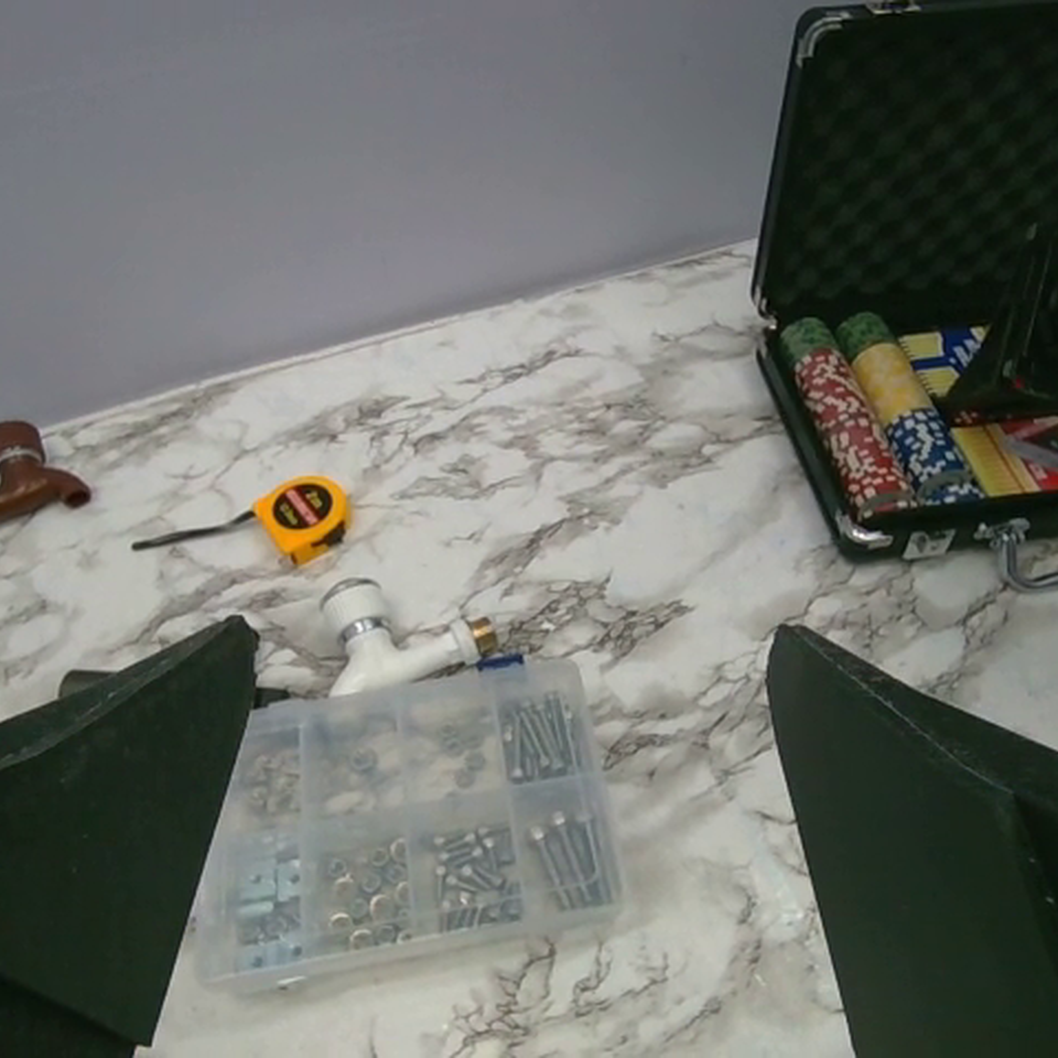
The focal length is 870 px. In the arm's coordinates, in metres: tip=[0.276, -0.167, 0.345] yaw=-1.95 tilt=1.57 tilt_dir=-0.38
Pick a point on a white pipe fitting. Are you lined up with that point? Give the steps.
White pipe fitting: at (384, 638)
Where the gripper would land if lowered vertically: (546, 1026)
Offset right in the picture ≈ -0.094 m
Offset up in the picture ≈ 0.199 m
Picture right, in the arm's axes = (cos(yaw), sin(yaw)) = (cos(-1.95), sin(-1.95)) = (-0.370, -0.929)
Picture up, in the arm's axes = (-sin(yaw), cos(yaw)) = (0.929, -0.370)
Move = offset right × picture right + offset up × picture up = -0.094 × (-0.370, -0.929) + 0.199 × (0.929, -0.370) = (0.220, 0.014) m
Target = tip + move = (0.276, -0.167) + (0.220, 0.014) = (0.496, -0.153) m
Distance to move = √(0.220² + 0.014²) = 0.220 m
Lined up (within 0.02 m)? 0.220 ≥ 0.02, so no
